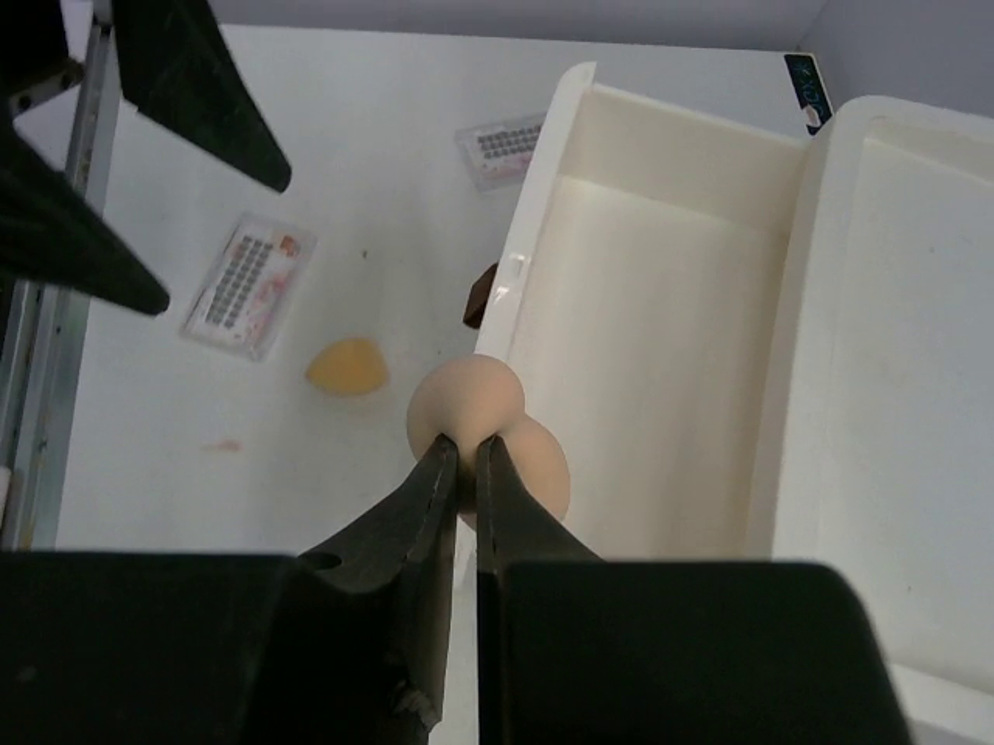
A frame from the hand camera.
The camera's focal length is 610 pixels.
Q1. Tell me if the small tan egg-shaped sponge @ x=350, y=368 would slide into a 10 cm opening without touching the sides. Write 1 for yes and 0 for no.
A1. 1

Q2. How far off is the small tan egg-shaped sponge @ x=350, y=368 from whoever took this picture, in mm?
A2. approx. 465 mm

